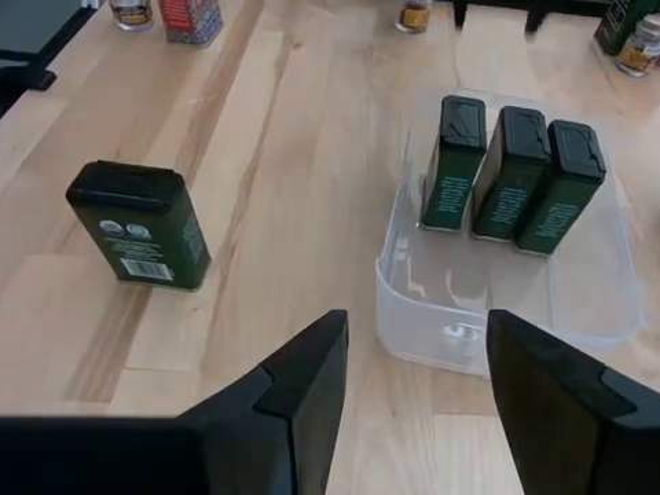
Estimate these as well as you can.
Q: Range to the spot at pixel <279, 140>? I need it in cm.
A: That's 40.8 centimetres.
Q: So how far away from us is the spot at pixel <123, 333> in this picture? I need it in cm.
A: The spot at pixel <123, 333> sits about 29.1 centimetres away.
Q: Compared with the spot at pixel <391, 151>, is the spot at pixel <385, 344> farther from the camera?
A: No
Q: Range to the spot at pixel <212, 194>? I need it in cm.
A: Looks like 36.6 centimetres.
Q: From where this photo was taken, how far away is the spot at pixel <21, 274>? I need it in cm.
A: It's about 31.8 centimetres away.
